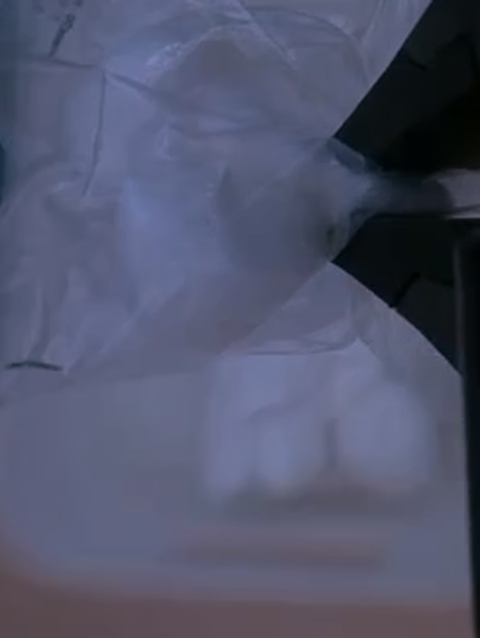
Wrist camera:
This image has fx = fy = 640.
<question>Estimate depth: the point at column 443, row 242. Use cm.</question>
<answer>6.4</answer>
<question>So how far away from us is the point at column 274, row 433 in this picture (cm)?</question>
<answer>21.7</answer>
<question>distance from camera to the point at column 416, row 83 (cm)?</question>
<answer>6.9</answer>
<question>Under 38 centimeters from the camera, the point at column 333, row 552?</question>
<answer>yep</answer>
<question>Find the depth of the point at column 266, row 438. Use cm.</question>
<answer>21.8</answer>
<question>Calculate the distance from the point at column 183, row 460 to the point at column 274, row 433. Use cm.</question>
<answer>3.5</answer>
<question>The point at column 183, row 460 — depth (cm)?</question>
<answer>22.9</answer>
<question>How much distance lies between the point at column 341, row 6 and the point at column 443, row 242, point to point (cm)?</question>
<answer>18.2</answer>
